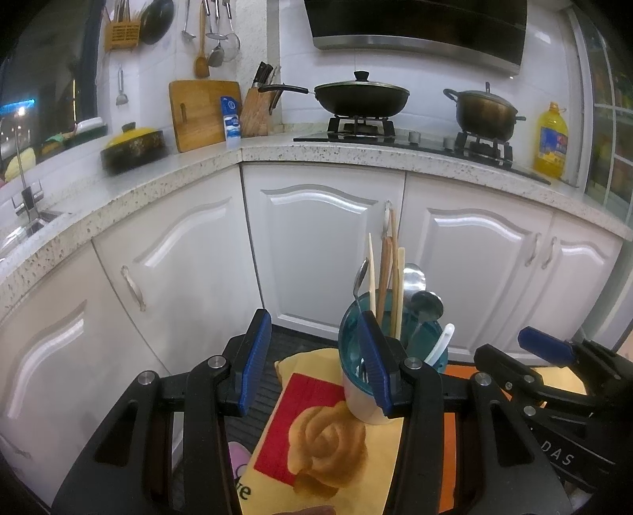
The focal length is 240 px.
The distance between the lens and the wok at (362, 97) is 593 millimetres.
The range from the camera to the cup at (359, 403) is 233 millimetres.
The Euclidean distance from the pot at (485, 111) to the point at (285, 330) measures 1113 millimetres.
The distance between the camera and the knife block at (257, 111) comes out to 839 millimetres.
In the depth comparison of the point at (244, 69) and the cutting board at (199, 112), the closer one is the cutting board at (199, 112).
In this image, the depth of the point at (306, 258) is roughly 743 millimetres.
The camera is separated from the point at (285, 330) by 1004 millimetres.
